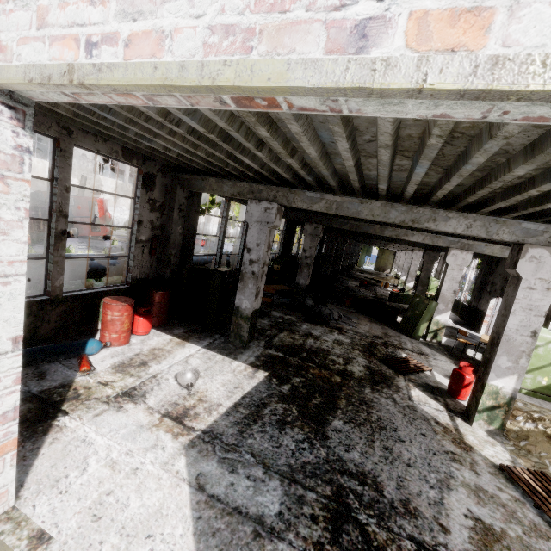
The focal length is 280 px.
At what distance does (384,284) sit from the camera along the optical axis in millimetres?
28906

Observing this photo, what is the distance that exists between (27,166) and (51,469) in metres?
3.41

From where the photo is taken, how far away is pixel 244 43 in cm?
127

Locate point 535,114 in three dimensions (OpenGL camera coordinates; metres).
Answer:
(1.04, 0.64, -1.10)

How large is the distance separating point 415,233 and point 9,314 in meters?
12.2

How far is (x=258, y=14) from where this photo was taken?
4.05 ft

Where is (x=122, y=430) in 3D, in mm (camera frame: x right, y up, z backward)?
(-2227, -2265, -4016)

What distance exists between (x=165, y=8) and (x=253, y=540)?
4.48 meters

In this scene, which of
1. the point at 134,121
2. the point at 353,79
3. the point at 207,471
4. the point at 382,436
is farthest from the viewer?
the point at 382,436

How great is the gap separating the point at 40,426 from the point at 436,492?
5.71 meters

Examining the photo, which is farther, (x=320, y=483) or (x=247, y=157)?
(x=247, y=157)

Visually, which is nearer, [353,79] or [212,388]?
[353,79]

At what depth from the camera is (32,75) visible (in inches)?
69.4

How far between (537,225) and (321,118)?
486 centimetres

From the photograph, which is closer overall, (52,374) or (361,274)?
(52,374)

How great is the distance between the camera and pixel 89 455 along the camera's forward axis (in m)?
3.54

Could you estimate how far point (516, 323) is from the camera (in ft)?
17.9

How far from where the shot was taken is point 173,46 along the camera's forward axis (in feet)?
4.59

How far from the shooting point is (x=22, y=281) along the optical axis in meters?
2.45

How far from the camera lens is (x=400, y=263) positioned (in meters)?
33.5

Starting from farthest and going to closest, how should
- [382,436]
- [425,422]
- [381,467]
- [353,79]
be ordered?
[425,422] → [382,436] → [381,467] → [353,79]

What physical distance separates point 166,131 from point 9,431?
4.53 metres

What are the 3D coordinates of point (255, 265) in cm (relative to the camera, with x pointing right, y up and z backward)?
(-54, 26, -733)
